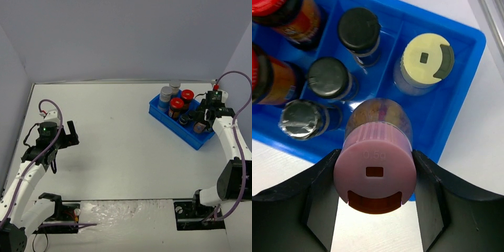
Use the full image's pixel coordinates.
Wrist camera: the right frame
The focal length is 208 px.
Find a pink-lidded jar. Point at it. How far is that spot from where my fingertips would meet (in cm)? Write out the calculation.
Where the fingertips would meet: at (376, 154), depth ~ 14.9 cm
Pink-lidded jar: at (374, 173), depth ~ 11.2 cm
Forward = object depth - fingertip depth = 11.2 - 14.9 = -3.7 cm
Right of the fingertips ~ -0.1 cm
Down from the fingertips ~ 0.6 cm
Total distance = sqrt(forward**2 + right**2 + down**2) = sqrt((-3.7)**2 + (-0.1)**2 + 0.6**2) = 3.7 cm
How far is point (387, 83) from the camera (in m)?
0.29
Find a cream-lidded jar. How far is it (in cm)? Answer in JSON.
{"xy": [425, 58], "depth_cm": 18.9}
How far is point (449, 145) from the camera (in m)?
0.31
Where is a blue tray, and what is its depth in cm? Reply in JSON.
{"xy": [465, 47], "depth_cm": 23.7}
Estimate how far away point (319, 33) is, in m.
0.26
